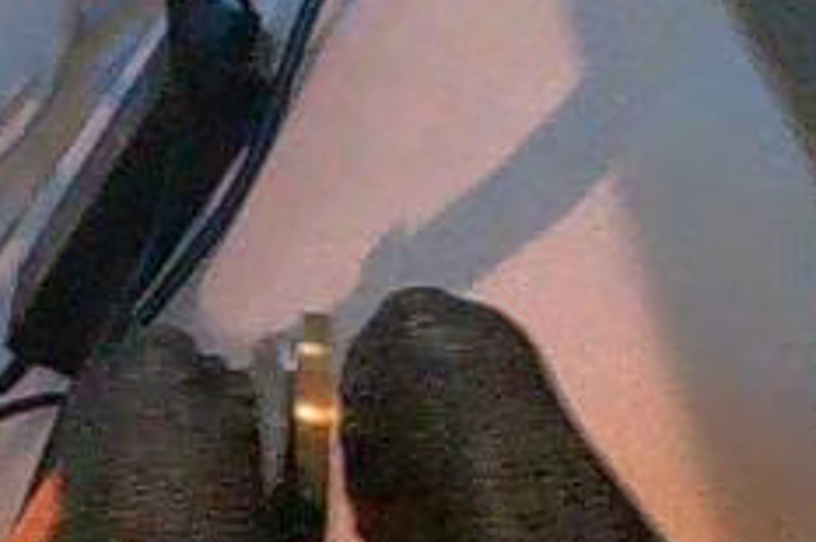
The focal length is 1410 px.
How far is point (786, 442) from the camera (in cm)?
16.2
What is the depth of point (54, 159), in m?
0.487
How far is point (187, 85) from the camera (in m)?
0.420
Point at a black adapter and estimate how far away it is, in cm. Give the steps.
Pixel: (180, 127)
Opposite edges: (34, 365), (248, 15)
Apparent size = √((248 − 34)² + (365 − 15)²) = 410 px
Physical size ≈ 13.5 cm
Depth = focal length × physical size ÷ apparent size = 1410 × 13.5 ÷ 410 = 46.4 cm
